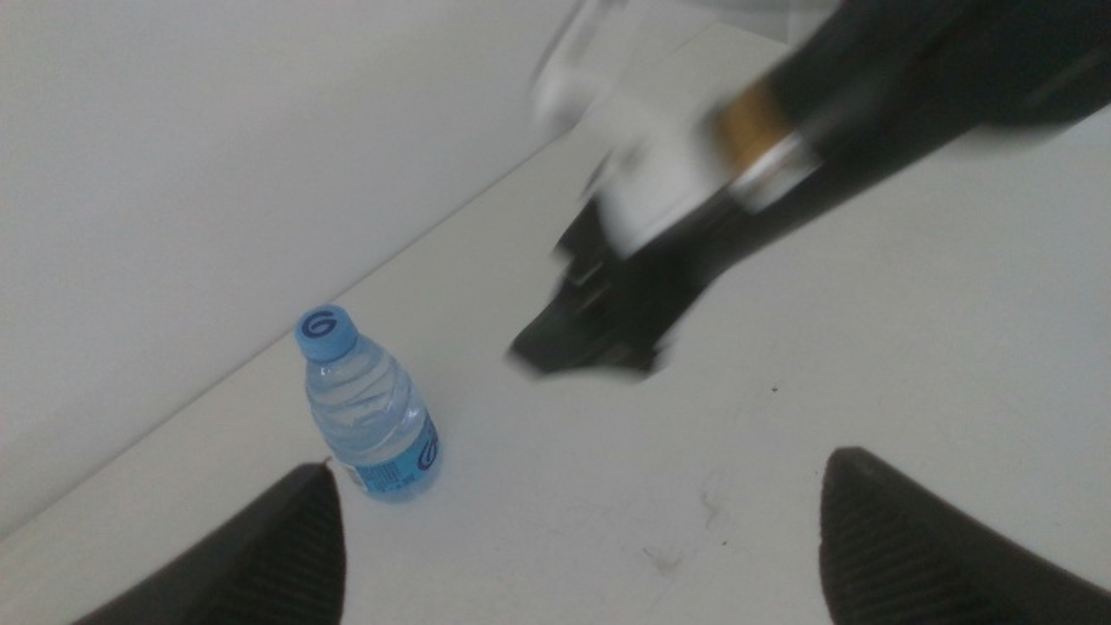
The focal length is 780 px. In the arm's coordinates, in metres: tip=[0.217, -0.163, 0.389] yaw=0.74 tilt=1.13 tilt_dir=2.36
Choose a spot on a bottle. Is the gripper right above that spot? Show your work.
Bottle: at (370, 408)
Where the gripper would land: below the picture
Offset right in the picture: about -0.148 m
Offset up in the picture: about 0.223 m
Picture right, in the arm's axes = (cos(yaw), sin(yaw)) = (cos(0.74), sin(0.74)) = (0.738, 0.674)
Picture up, in the arm's axes = (-sin(yaw), cos(yaw)) = (-0.674, 0.738)
Move = offset right * picture right + offset up * picture up = -0.148 * (0.738, 0.674) + 0.223 * (-0.674, 0.738) = (-0.260, 0.065) m
New position = tip + move = (0.217, -0.163) + (-0.260, 0.065) = (-0.043, -0.098) m
Distance to move = sqrt((-0.260)^2 + 0.065^2) = 0.268 m
Lined up (within 0.02 m)? 0.268 >= 0.02, so no
